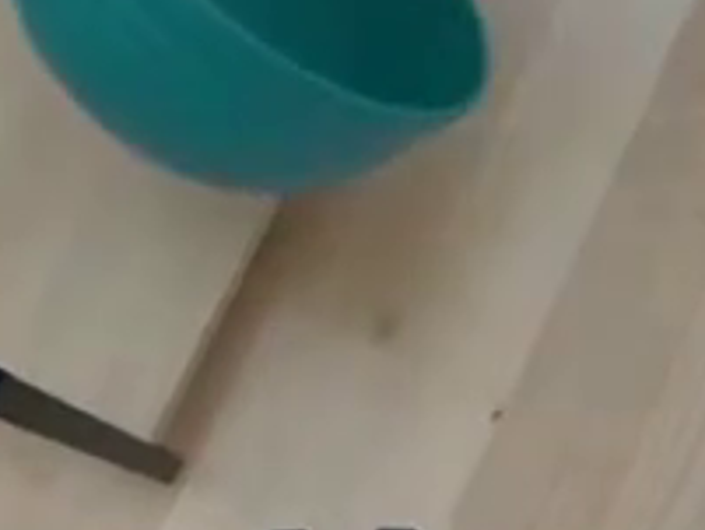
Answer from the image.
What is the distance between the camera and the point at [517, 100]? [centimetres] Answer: 44.8 cm
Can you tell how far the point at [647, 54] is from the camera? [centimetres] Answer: 45.0 cm
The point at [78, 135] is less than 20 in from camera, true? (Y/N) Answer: Y
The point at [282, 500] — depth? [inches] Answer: 16.1 in
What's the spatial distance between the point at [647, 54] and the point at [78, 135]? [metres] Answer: 0.215 m
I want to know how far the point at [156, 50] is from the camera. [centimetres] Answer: 26.7 cm
